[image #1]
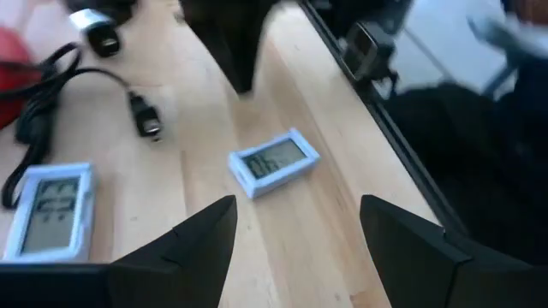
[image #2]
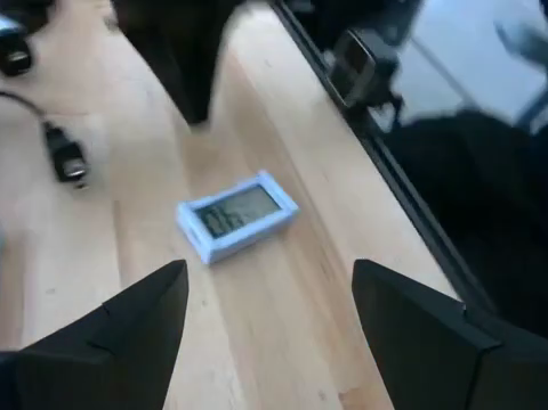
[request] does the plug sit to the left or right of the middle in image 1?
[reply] left
